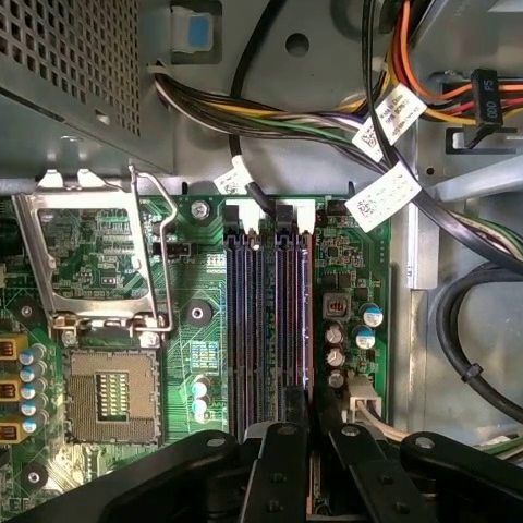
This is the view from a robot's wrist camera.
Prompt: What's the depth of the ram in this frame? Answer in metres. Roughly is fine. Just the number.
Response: 0.16

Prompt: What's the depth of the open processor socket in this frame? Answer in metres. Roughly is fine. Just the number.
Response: 0.19

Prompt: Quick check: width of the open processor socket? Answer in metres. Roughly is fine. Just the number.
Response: 0.04

